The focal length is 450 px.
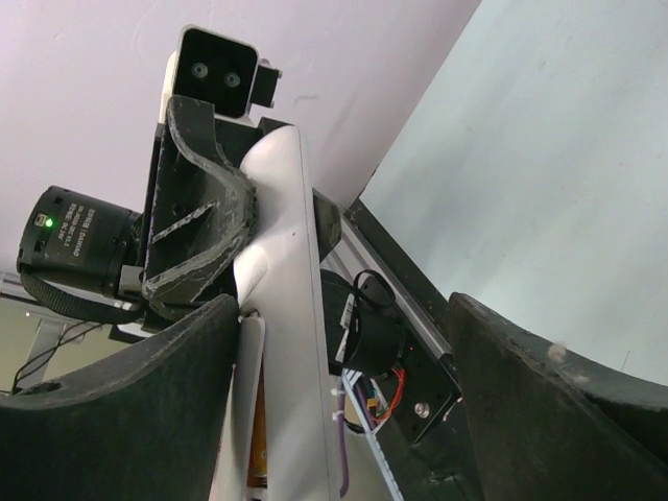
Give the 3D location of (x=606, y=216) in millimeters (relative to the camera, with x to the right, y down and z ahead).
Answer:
(206, -26, 332)

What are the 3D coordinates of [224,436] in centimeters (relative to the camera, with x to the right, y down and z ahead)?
(-3.3, 5.6, 13.4)

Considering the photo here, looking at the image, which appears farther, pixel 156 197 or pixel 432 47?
pixel 432 47

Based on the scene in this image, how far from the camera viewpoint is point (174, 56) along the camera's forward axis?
24.7 cm

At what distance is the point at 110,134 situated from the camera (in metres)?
0.58

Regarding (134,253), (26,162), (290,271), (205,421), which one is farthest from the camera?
(26,162)

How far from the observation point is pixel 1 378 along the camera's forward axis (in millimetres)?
672

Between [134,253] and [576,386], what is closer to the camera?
[576,386]

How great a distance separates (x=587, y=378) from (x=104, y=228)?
25.9 centimetres

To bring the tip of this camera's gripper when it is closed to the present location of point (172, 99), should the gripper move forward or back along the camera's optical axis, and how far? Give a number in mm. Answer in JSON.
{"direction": "forward", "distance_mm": 67}

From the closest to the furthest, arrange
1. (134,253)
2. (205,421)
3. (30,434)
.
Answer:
(30,434) < (205,421) < (134,253)

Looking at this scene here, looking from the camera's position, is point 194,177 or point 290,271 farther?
point 194,177

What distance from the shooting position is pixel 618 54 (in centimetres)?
37.0

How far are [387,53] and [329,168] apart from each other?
0.605 ft

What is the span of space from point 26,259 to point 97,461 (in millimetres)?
227

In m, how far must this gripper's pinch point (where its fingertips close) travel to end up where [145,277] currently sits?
0.09

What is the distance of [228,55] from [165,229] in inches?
4.43

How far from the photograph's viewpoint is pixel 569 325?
32.8 centimetres

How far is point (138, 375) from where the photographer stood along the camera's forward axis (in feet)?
0.27

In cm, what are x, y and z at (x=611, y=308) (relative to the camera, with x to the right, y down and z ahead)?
(19.4, 4.1, 30.7)

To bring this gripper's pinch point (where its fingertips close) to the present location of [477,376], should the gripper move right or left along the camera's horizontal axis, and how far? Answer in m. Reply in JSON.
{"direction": "right", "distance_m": 0.035}

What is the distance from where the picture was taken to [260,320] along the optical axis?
136 millimetres

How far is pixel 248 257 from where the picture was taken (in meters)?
0.15

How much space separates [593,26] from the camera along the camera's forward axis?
0.40m

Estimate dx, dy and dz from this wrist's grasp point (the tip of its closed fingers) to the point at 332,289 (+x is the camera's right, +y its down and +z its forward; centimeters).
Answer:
(-0.4, 1.6, 23.8)

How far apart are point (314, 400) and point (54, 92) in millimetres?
579

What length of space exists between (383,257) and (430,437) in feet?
0.76
